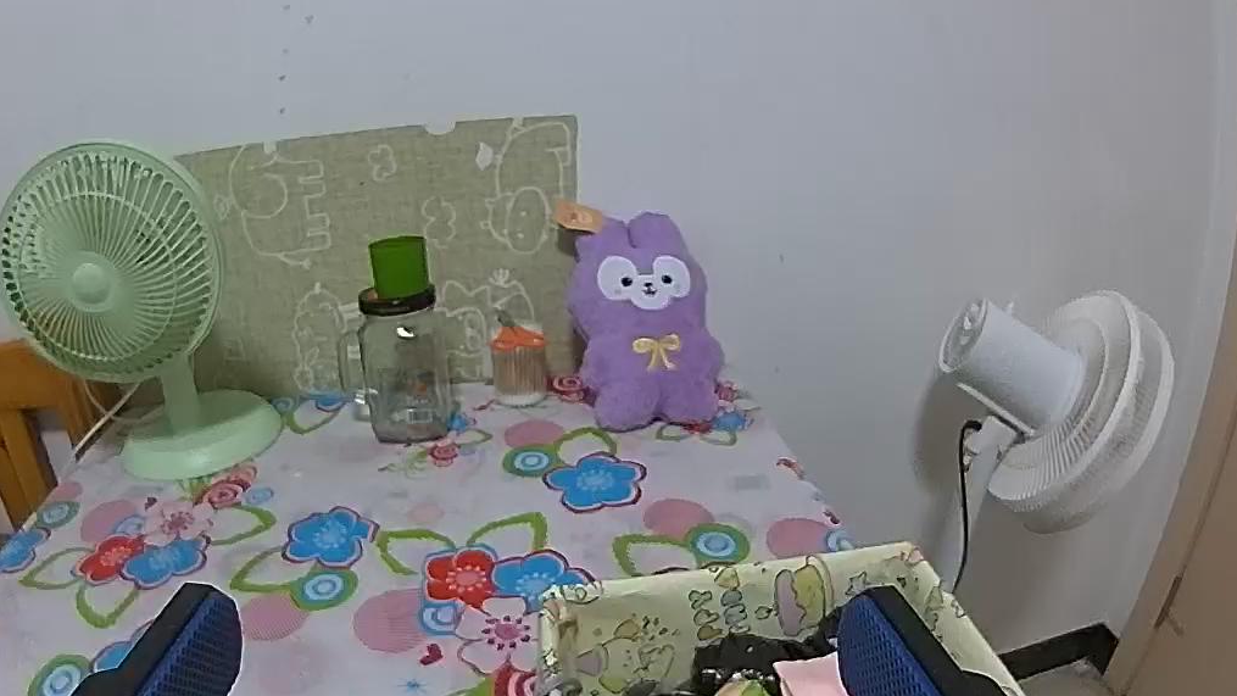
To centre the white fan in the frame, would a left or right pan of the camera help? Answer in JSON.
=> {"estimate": "right"}
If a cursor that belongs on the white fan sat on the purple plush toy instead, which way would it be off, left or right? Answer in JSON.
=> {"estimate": "left"}
